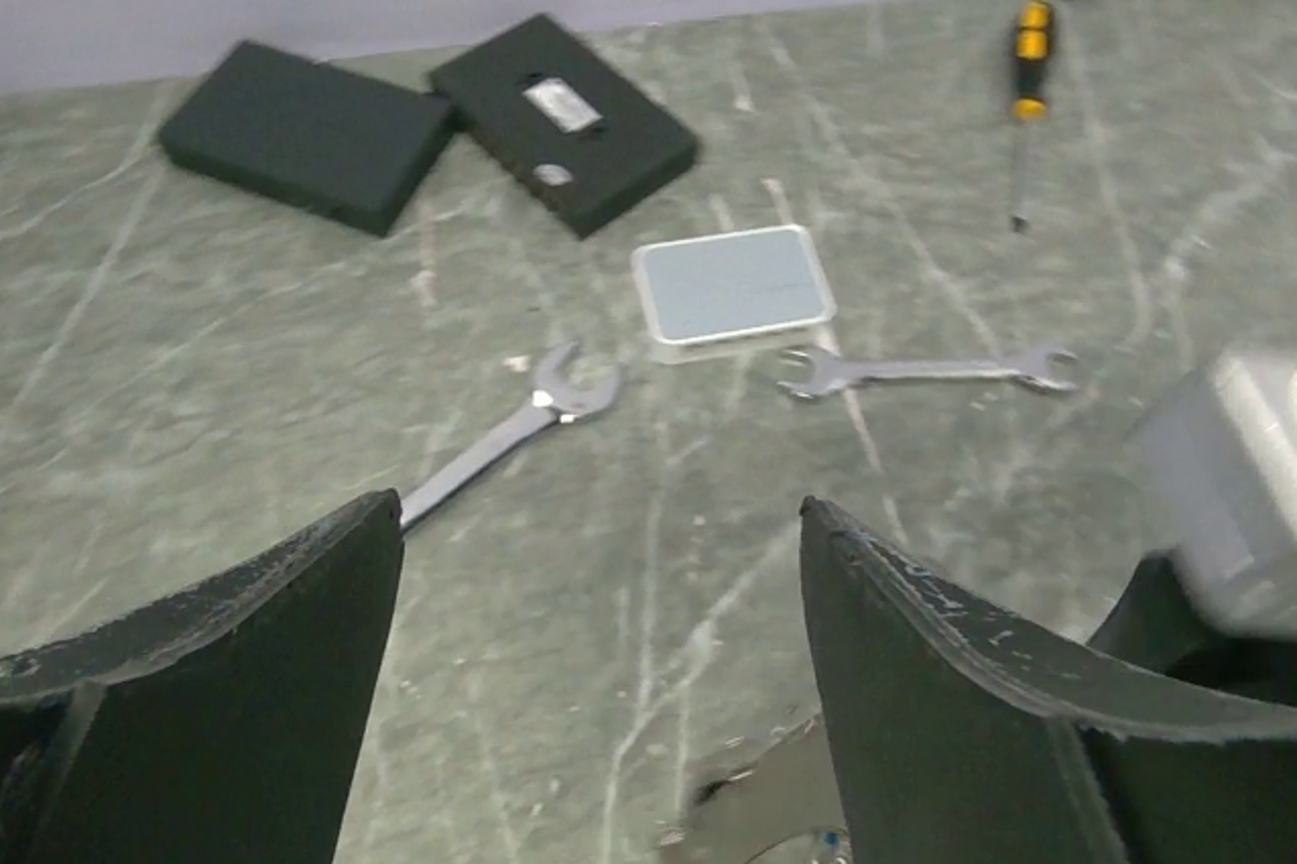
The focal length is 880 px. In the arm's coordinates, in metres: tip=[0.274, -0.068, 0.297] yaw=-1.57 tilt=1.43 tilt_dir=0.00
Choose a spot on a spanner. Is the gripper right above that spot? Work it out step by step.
Spanner: at (1027, 366)
Going straight down, the gripper lands at: (592, 771)
Gap right in the image ≈ 0.241 m
Gap up in the image ≈ 0.218 m
Image right, in the arm's axes = (cos(yaw), sin(yaw)) = (cos(-1.57), sin(-1.57)) = (0.001, -1.000)
Image up, in the arm's axes = (-sin(yaw), cos(yaw)) = (1.000, 0.001)
Move = gap right × image right + gap up × image up = 0.241 × (0.001, -1.000) + 0.218 × (1.000, 0.001) = (0.218, -0.241) m
Target = tip + move = (0.274, -0.068) + (0.218, -0.241) = (0.492, -0.309) m
Length of the move = √(0.218² + (-0.241)²) = 0.325 m
Lined up (within 0.02 m)? 0.325 ≥ 0.02, so no
